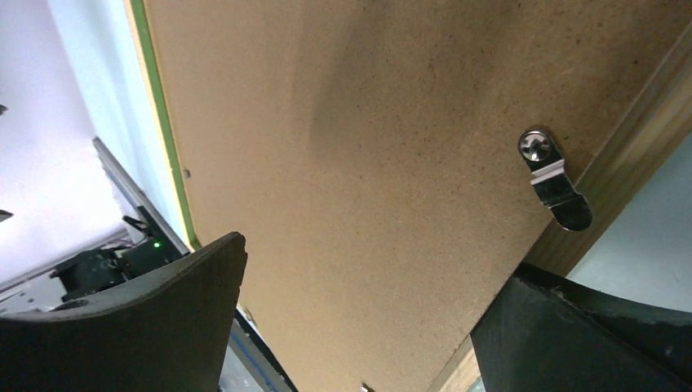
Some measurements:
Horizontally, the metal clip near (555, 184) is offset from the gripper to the right.
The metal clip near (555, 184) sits 9 centimeters from the camera.
